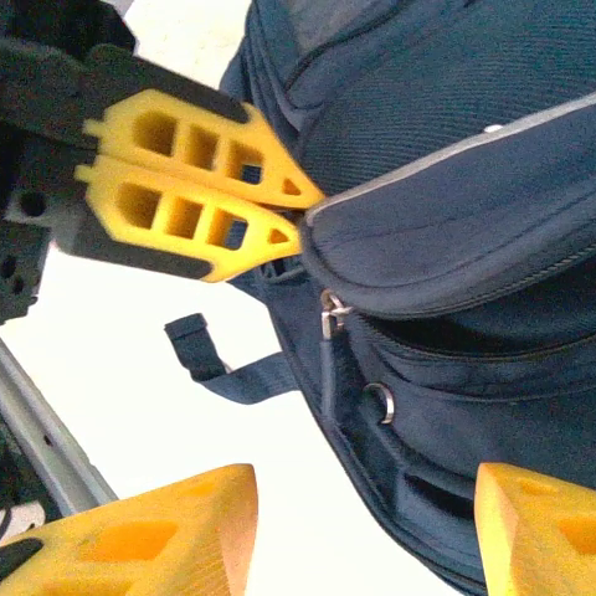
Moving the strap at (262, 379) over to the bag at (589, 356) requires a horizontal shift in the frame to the right.
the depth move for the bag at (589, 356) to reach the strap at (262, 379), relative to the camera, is farther
